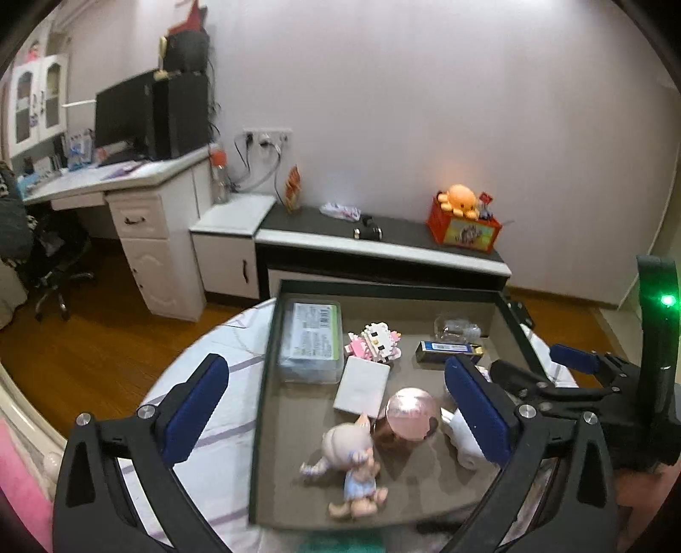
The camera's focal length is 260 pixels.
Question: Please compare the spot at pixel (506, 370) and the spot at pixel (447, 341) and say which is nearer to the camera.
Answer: The spot at pixel (506, 370).

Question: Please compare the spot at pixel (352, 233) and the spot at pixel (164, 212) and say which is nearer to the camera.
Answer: The spot at pixel (164, 212).

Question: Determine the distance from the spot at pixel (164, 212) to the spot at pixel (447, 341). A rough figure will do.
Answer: About 0.96 m.

